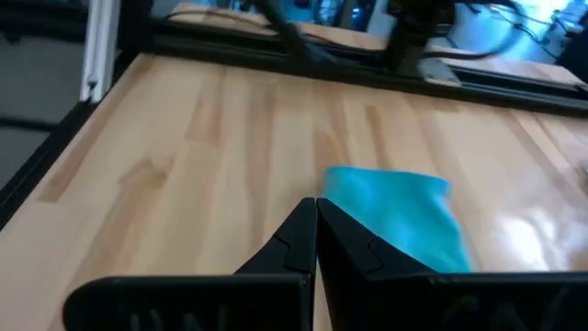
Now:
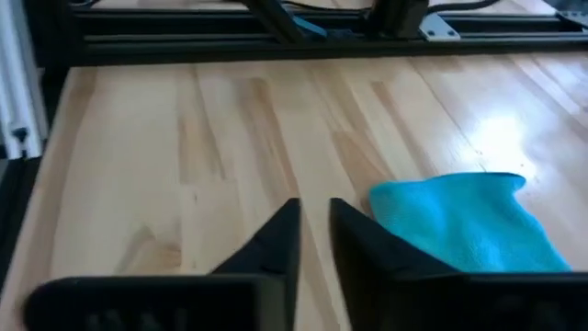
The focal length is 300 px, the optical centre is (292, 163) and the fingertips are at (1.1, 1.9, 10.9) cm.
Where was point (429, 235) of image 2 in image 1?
[355, 208]
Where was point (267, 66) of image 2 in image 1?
[283, 78]
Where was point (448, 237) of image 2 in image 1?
[371, 214]
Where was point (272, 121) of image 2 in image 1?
[269, 115]
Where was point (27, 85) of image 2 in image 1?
[106, 55]
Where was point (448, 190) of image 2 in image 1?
[387, 182]
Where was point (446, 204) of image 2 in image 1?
[381, 191]
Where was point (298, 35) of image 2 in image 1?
[308, 58]
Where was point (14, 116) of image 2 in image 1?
[92, 72]
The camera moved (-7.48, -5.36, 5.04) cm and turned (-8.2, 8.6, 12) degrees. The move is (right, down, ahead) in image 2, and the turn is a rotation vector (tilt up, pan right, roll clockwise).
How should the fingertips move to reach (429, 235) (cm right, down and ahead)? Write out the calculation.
Match in image 1: (355, 208)
Lens distortion: small
Corrected for the turn = (355, 208) rotated by (8.2, -8.6, -12) degrees = (312, 155)
Parallax in x = 312 - 429 = -117 px
Pixels from centre = 312 - 292 = 20 px
Depth = (focal length × move right - pixels from centre × move ahead) / parallax = (300 × (-7.48) - 20 × 5.04) / (-117) = (-2244 - 100.8) / (-117) = -2344.8 / (-117) = 20.0 cm
Right of the camera = (x - centre x) × depth / focal length = (429 - 292) × 20.0 / 300 = 9.1 cm
Down from the camera = (y - centre y) × depth / focal length = (235 - 163) × 20.0 / 300 = 4.8 cm
Offset = (right, down, depth) - fingertips = (9.1, 4.8, 20.0) - (1.1, 1.9, 10.9) = (8.0, 2.9, 9.1) cm
Between the fingers? no
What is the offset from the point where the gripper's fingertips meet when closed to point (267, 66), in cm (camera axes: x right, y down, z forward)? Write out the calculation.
Match in image 1: (283, 78)
Lens distortion: small
Corrected for the turn = (283, 78) rotated by (8.2, -8.6, -12) degrees = (212, 36)
Parallax in x = 212 - 267 = -55 px
Pixels from centre = 212 - 292 = -80 px
Depth = (focal length × move right - pixels from centre × move ahead) / parallax = (300 × (-7.48) - (-80) × 5.04) / (-55) = (-2244 - (-403.2)) / (-55) = -1840.8 / (-55) = 33.5 cm
Right of the camera = (x - centre x) × depth / focal length = (267 - 292) × 33.5 / 300 = -2.8 cm
Down from the camera = (y - centre y) × depth / focal length = (66 - 163) × 33.5 / 300 = -10.8 cm
Offset = (right, down, depth) - fingertips = (-2.8, -10.8, 33.5) - (1.1, 1.9, 10.9) = (-3.9, -12.7, 22.6) cm
Between the fingers? no
